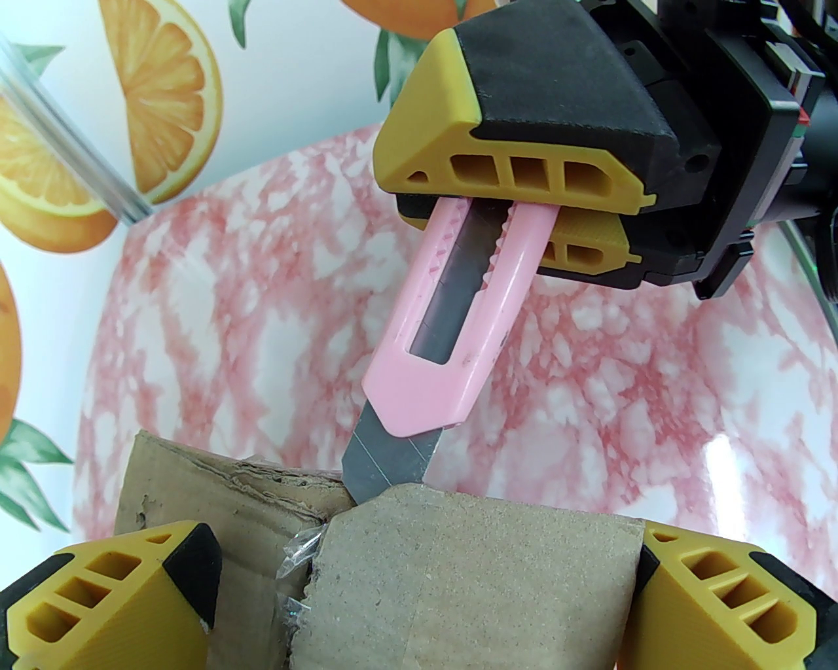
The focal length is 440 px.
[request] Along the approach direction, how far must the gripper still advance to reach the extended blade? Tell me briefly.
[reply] 0.9 cm ahead.
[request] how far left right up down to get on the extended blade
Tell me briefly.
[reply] I'd say 0.0 cm left and 1.8 cm up.
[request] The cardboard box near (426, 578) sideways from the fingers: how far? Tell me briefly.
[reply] 0.8 cm right, more or less.
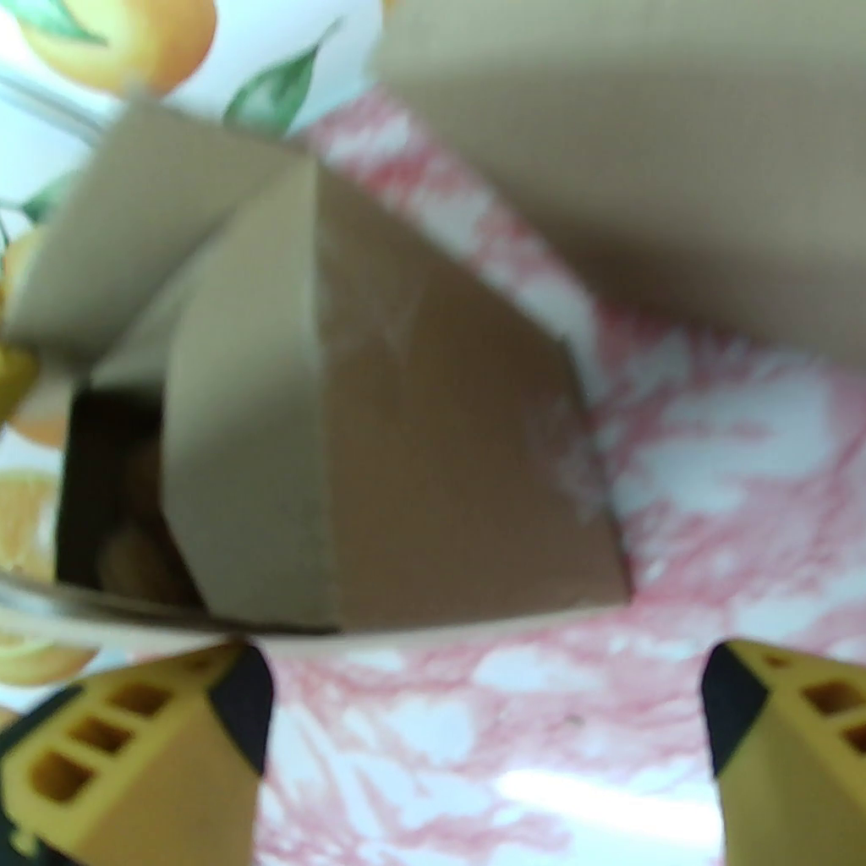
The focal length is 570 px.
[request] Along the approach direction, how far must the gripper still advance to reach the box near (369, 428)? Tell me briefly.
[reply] 5.4 cm ahead.
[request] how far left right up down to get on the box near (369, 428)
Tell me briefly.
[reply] I'd say 2.9 cm left and 2.2 cm up.
